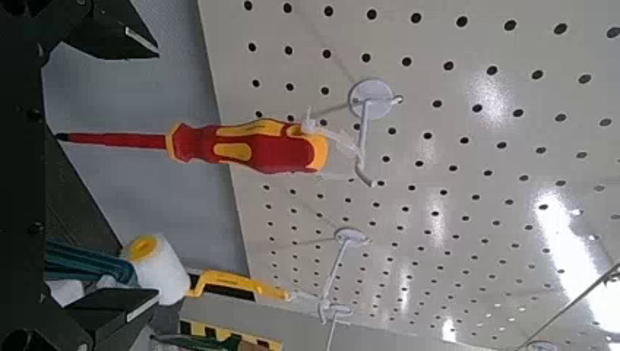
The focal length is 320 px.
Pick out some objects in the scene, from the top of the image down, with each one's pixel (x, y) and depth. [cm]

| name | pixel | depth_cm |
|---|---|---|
| white metal hook | [369, 100] | 24.3 |
| teal plastic object | [62, 261] | 20.0 |
| white paint roller | [157, 266] | 29.3 |
| yellow handled tool | [233, 281] | 31.6 |

